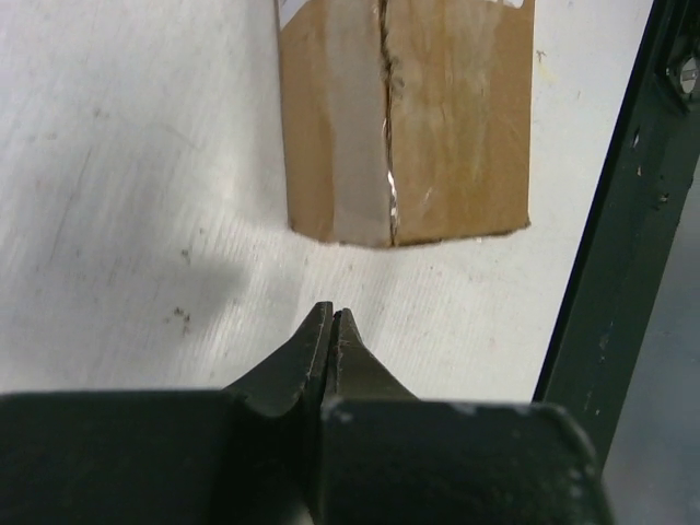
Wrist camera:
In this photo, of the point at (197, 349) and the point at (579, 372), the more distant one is the point at (579, 372).
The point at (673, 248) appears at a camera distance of 16.4in.
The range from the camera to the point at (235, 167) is 6.9in.
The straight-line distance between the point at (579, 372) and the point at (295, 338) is 12.7in.
